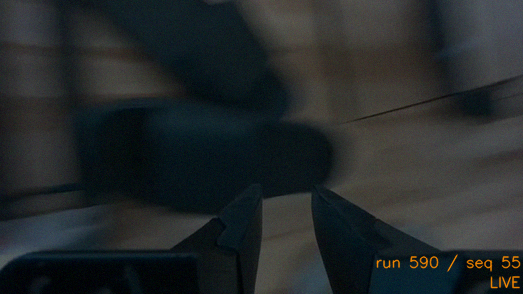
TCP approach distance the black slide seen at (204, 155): 117 millimeters
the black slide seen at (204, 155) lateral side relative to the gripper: left
